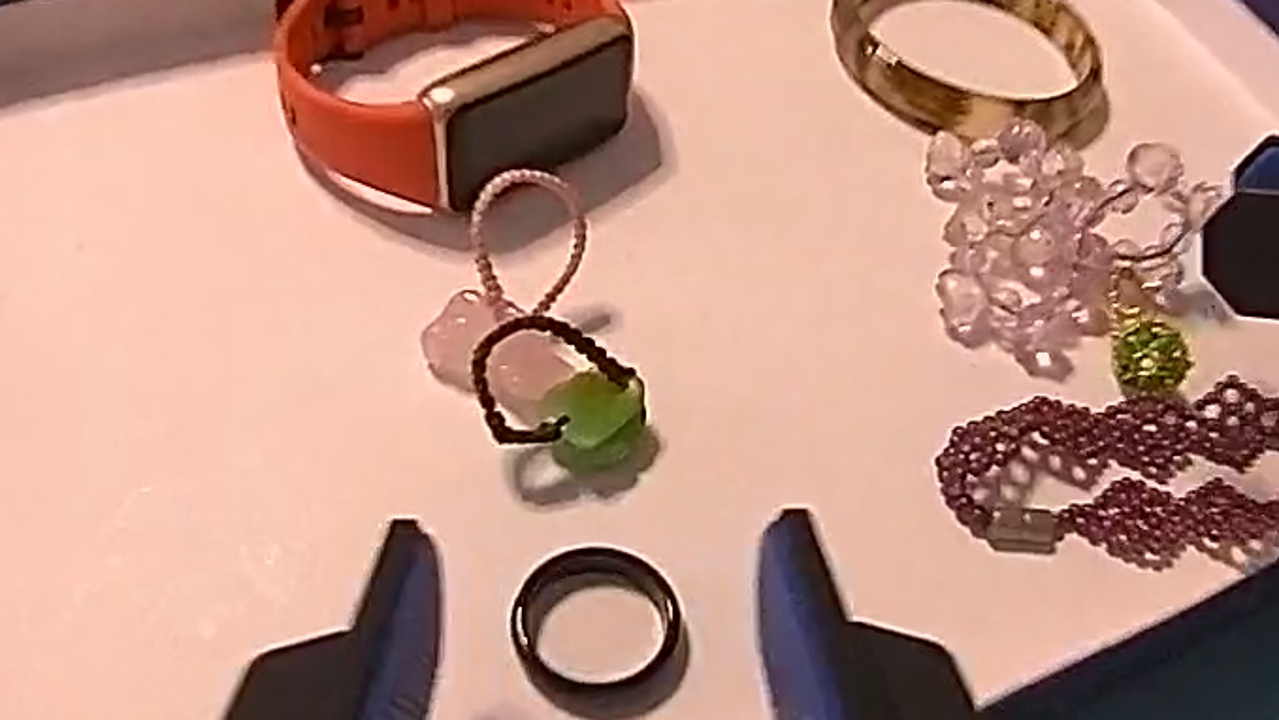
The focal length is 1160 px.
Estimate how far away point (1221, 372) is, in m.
0.19
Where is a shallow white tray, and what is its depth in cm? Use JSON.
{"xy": [132, 398], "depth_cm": 16.9}
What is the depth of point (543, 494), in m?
0.16
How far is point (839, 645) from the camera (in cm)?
9.6
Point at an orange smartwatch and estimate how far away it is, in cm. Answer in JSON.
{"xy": [460, 102], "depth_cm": 18.4}
